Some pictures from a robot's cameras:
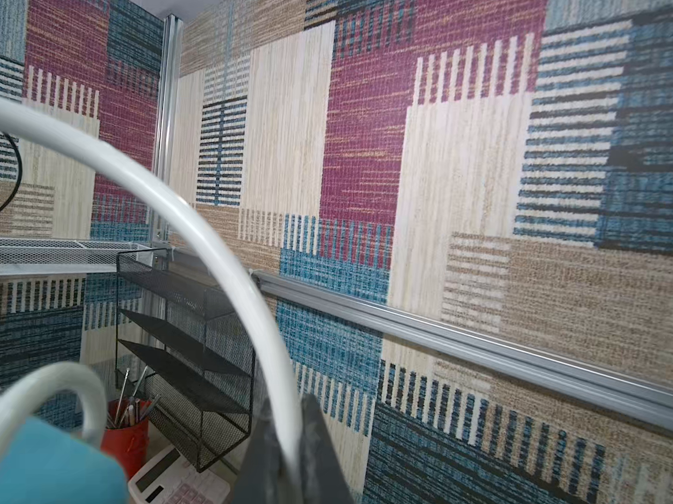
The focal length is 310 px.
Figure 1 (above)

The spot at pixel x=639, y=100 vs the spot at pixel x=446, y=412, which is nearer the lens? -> the spot at pixel x=639, y=100
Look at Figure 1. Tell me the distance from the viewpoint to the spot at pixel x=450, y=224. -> 17.5in
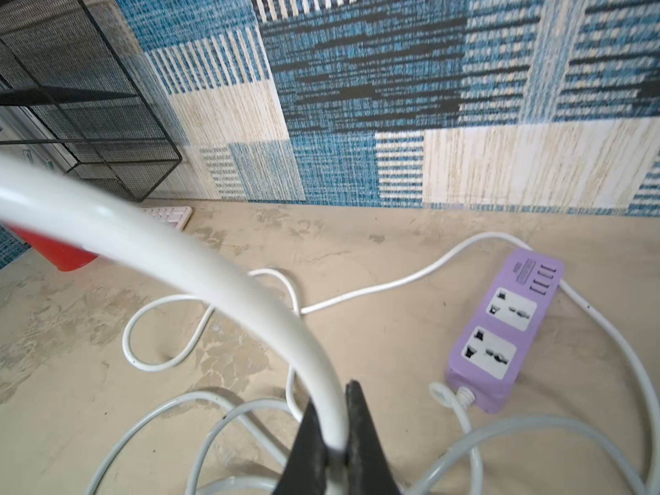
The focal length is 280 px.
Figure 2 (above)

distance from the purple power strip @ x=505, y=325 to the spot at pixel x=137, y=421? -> 14.8in
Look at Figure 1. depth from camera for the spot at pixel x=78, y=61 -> 23.1in
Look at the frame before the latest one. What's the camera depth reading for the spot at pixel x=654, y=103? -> 13.7in
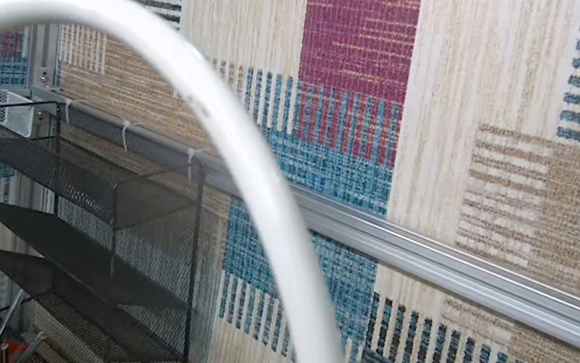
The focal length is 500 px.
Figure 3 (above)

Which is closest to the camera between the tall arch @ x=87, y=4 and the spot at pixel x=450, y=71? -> the tall arch @ x=87, y=4
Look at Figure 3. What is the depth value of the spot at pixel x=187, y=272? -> 28.2in
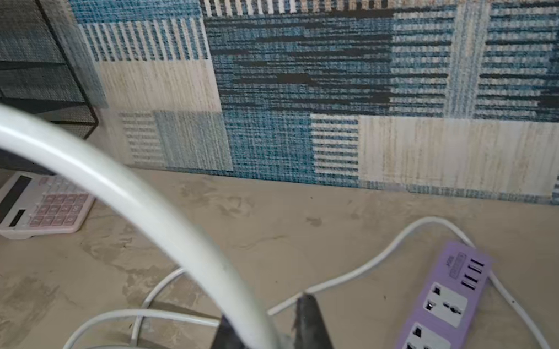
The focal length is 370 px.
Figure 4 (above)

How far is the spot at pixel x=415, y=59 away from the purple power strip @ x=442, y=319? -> 10.7in
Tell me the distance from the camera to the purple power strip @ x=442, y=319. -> 15.5in
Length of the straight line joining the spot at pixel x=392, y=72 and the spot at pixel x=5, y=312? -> 22.6in
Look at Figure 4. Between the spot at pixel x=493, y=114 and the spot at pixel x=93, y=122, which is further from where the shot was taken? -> the spot at pixel x=93, y=122
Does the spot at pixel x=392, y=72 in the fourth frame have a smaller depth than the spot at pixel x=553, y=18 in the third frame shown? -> no
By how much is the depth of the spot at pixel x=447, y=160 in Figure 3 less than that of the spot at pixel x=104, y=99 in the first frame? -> 6.6in
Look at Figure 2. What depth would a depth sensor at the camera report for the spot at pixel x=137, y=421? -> 11.6in
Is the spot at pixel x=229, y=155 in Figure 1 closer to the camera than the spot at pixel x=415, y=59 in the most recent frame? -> no
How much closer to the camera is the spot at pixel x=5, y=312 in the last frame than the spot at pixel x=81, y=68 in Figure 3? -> 12.2in
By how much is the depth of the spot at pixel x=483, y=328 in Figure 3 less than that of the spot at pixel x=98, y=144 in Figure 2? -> 4.4in
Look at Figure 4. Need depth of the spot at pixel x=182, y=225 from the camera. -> 2.9in
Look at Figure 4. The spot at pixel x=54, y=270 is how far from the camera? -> 20.9in
